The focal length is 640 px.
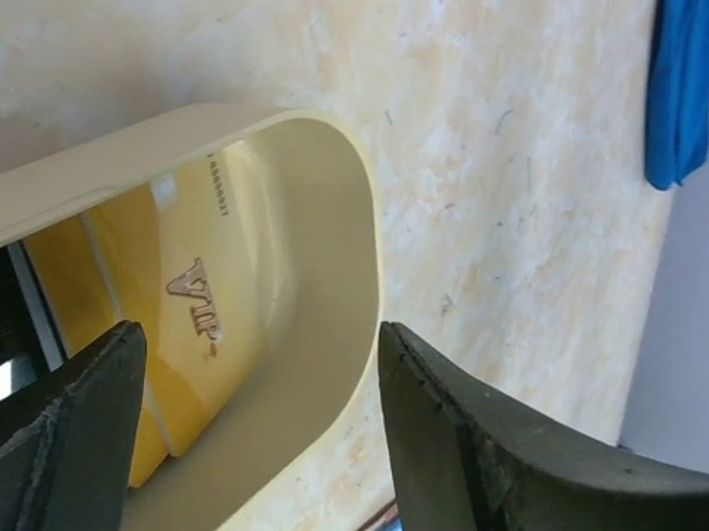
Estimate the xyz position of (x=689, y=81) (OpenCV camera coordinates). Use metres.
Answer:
(0.287, -0.161, 0.595)

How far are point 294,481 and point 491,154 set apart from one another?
0.189 metres

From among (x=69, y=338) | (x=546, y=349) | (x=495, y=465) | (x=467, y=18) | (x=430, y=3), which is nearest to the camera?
(x=495, y=465)

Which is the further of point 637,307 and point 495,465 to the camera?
point 637,307

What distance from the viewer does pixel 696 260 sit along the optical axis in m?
0.749

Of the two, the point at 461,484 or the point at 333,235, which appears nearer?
the point at 461,484

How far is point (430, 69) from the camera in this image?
27.5 cm

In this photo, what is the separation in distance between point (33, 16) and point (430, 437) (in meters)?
0.124

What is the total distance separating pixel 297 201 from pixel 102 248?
6.9 centimetres

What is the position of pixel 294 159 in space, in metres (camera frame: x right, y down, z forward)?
(-0.018, -0.031, 0.185)

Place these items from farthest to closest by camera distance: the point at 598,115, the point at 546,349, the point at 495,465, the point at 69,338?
the point at 546,349 > the point at 598,115 > the point at 69,338 > the point at 495,465

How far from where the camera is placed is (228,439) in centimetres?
18.7

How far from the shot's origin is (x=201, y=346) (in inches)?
7.10

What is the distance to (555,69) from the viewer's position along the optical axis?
0.379m

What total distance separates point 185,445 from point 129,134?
0.091 m

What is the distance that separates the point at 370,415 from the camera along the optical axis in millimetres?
303

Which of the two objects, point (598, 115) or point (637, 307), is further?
point (637, 307)

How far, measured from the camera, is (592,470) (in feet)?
0.236

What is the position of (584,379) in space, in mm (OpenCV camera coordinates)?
(197, 99, 588)

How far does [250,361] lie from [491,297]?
211mm

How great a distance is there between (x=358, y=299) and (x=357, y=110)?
0.254 feet

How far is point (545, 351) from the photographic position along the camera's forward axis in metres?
0.483

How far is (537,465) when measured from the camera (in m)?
0.073
